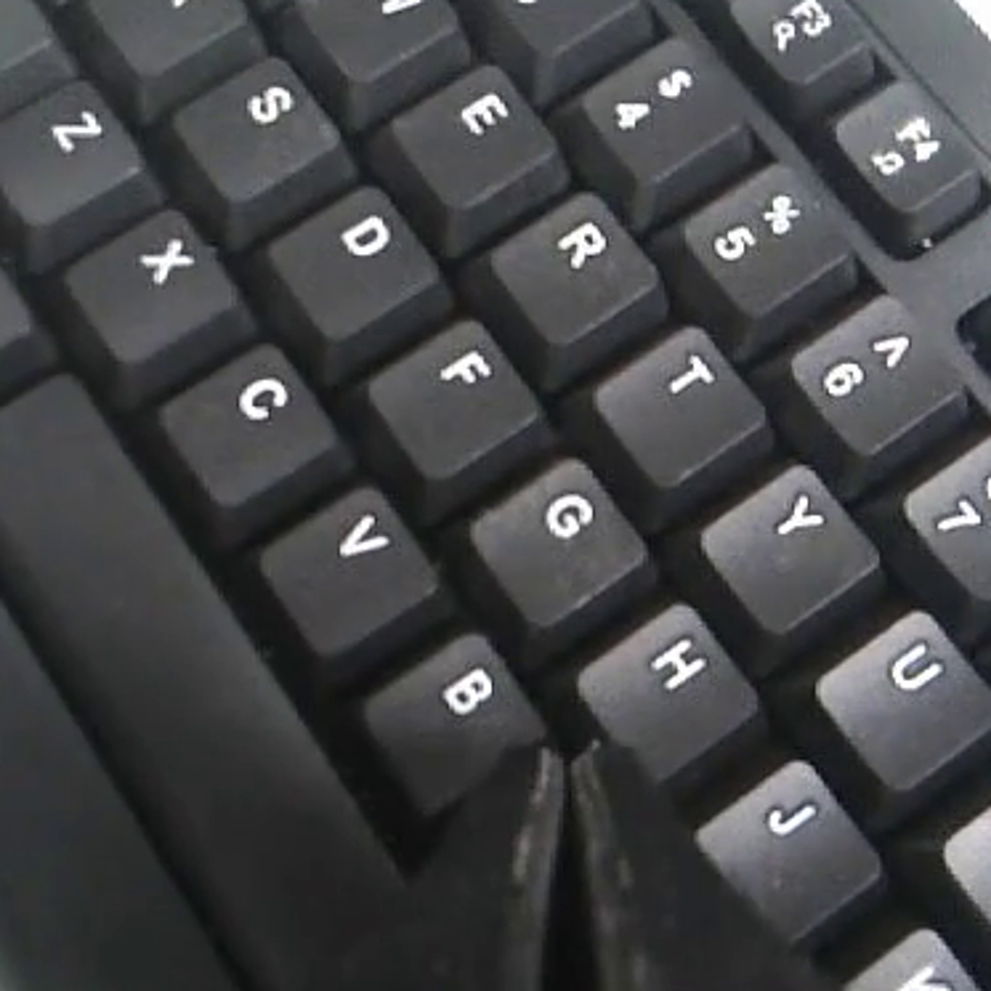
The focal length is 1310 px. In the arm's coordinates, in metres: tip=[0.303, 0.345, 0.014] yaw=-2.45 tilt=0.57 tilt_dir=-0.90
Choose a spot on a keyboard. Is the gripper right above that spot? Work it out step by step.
Keyboard: at (280, 391)
Spot straight below the gripper: (563, 911)
Offset right in the image ≈ -0.030 m
Offset up in the image ≈ 0.052 m
Image right, in the arm's axes = (cos(yaw), sin(yaw)) = (cos(-2.45), sin(-2.45)) = (-0.770, -0.638)
Image up, in the arm's axes = (-sin(yaw), cos(yaw)) = (0.638, -0.770)
Move = offset right · image right + offset up · image up = -0.030 · (-0.770, -0.638) + 0.052 · (0.638, -0.770) = (0.056, -0.021) m
New position = tip + move = (0.303, 0.345) + (0.056, -0.021) = (0.359, 0.324) m
Distance to move = √(0.056² + (-0.021)²) = 0.060 m
Lined up (within 0.02 m)? 0.060 ≥ 0.02, so no
